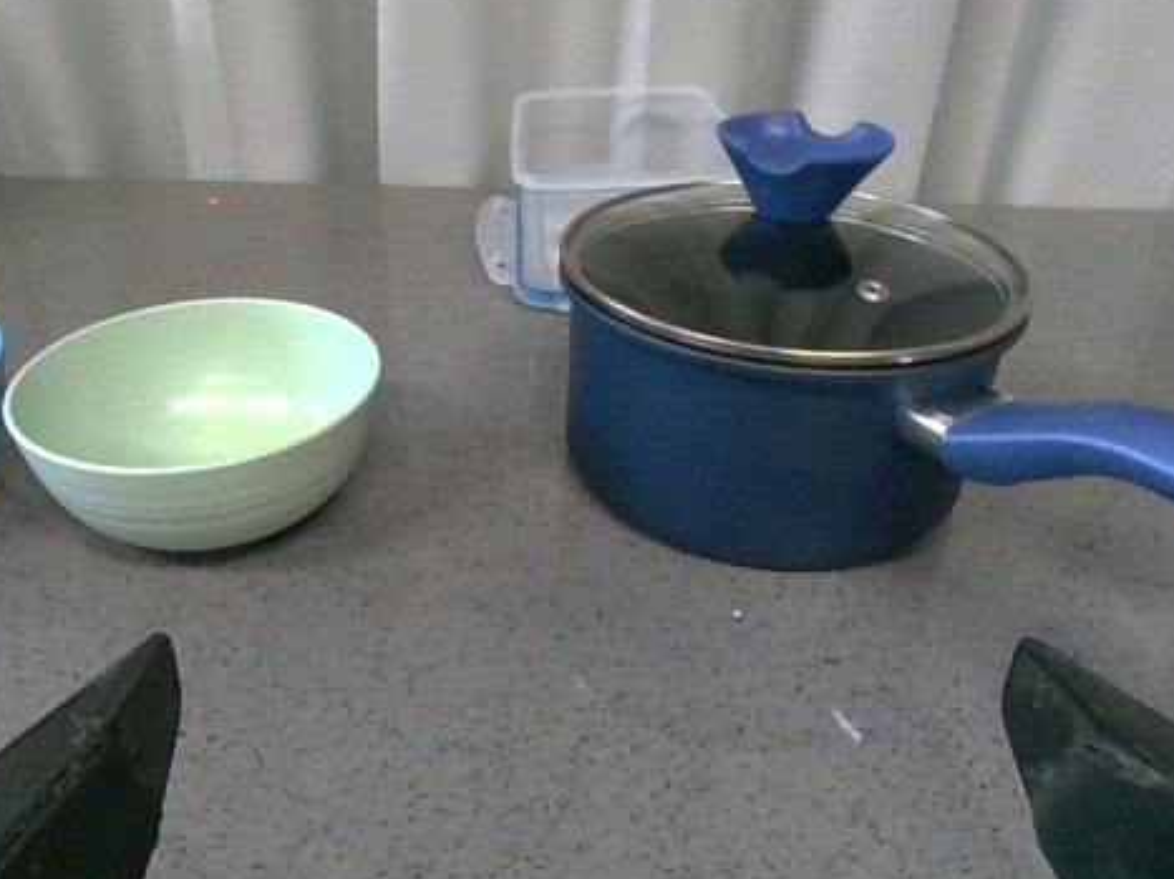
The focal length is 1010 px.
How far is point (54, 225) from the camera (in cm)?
67.3
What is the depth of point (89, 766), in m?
0.08
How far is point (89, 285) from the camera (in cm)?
58.4
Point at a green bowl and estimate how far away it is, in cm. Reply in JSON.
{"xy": [190, 426], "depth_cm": 41.7}
